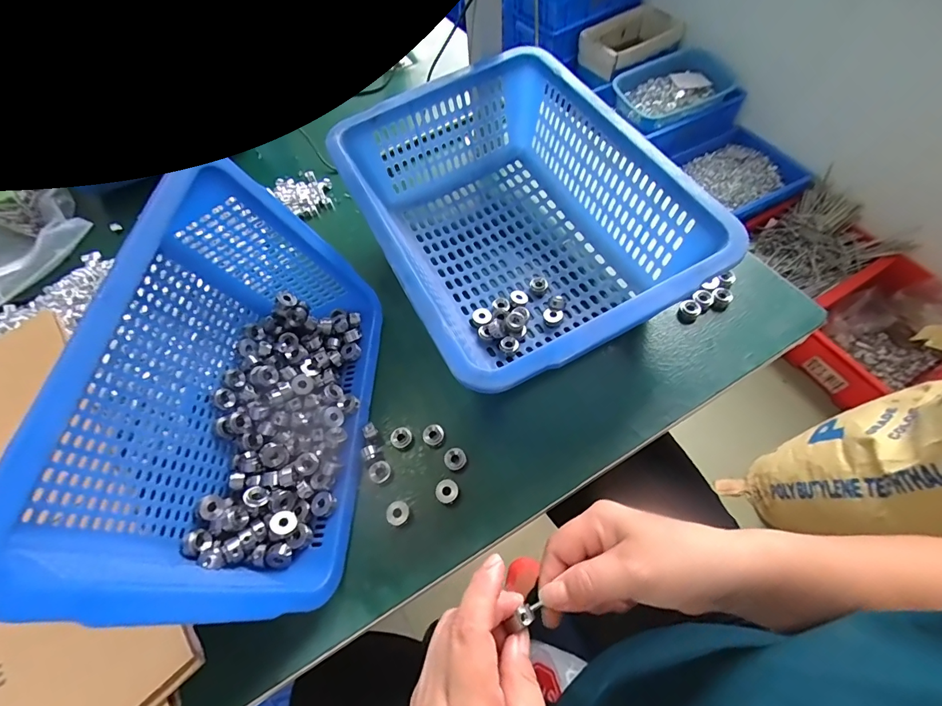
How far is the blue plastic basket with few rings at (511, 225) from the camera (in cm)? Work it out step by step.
Edge pixels: (452, 376), (737, 219)
True size ≈ 34.2 cm
Size in the image = √((737 - 452)² + (376 - 219)²) = 325 px
Focal length ≈ 420 px
Distance from the camera = focal length × true size / size in the image = 420 × 34.2 / 325 = 44.2 cm
